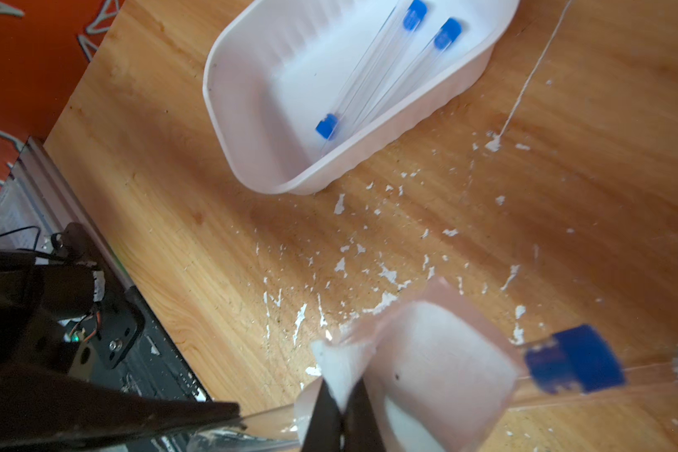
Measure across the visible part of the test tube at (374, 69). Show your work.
Real span ≈ 3.1 cm
Endpoints: (360, 60), (385, 77)
Span in pixels = √((385 - 360)² + (77 - 60)²) = 30 px
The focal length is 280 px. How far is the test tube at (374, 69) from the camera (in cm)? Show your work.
Depth = focal length · real span / span in pixels = 280 · 3.1 / 30 = 28.9 cm
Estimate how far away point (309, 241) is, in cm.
27.7
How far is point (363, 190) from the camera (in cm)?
26.5
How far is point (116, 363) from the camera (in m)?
0.336
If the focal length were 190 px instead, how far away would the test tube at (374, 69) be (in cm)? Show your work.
Depth = focal length · real span / span in pixels = 190 · 3.1 / 30 = 19.6 cm
